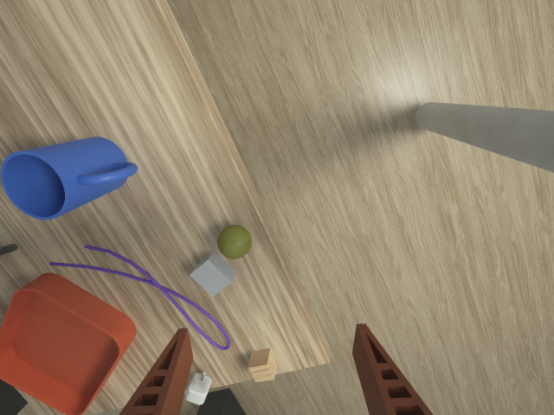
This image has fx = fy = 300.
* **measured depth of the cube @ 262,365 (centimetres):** 40.3
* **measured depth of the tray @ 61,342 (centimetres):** 47.4
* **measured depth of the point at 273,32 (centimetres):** 99.9
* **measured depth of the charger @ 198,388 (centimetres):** 43.8
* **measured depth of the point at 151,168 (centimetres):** 35.4
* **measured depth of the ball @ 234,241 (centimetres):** 33.2
